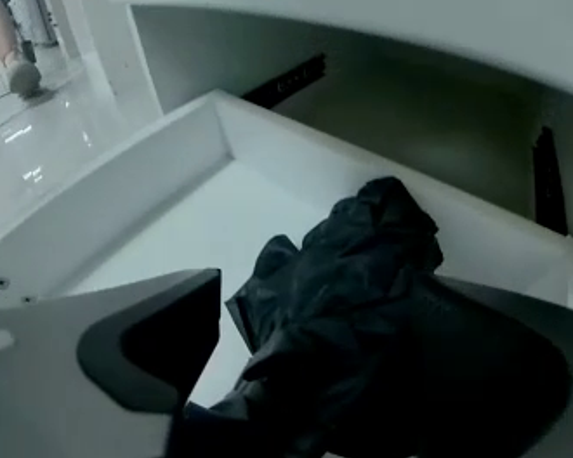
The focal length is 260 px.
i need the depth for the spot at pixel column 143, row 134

The camera is 22.9 centimeters from the spot at pixel column 143, row 134.

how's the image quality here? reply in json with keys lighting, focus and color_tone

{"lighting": "dim", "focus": "slightly soft", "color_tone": "cool, greenish"}

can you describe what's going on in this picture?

a gripper is reaching over a white drawer that's pulled out of a cabinet, with a crumpled black item between its jaws. the drawer looks otherwise empty, and its dark slide rails are visible at the back. a shiny pale floor and part of someone's foot show in the top left.

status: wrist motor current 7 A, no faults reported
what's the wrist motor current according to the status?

the wrist motor current is 7 A.

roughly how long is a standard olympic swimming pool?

an olympic swimming pool is 50 meters long.

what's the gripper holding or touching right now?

a crumpled black, fabric-like item

